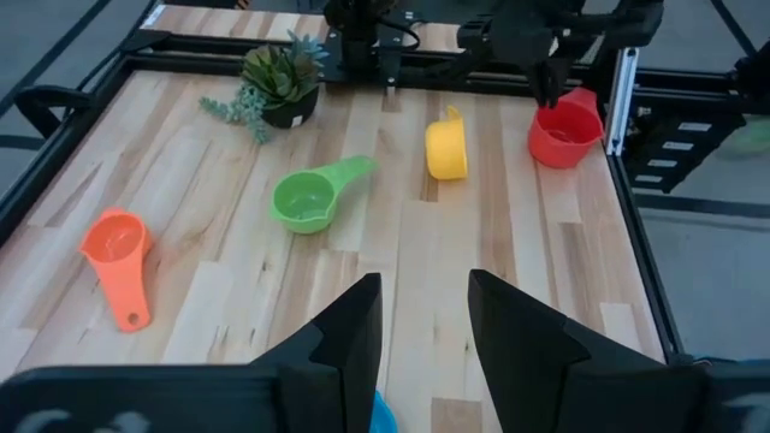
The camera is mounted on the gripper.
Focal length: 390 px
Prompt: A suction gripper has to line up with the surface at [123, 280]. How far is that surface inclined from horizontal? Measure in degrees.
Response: 19

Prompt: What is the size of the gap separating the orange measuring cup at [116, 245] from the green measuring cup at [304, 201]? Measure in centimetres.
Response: 13

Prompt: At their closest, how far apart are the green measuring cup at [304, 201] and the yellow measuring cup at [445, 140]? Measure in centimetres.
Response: 6

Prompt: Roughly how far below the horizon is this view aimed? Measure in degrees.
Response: 56

